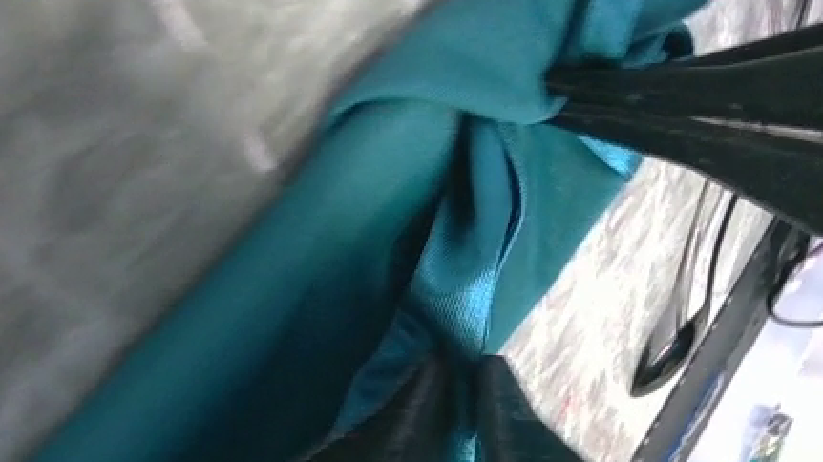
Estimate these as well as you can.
Question: How far apart sideways are the gripper tips and the cloth near (434, 210), and in what direction?
Answer: 0.6 cm left or so.

Question: Depth reading at the cloth near (434, 210)?
Answer: The camera is 14.4 cm from the cloth near (434, 210).

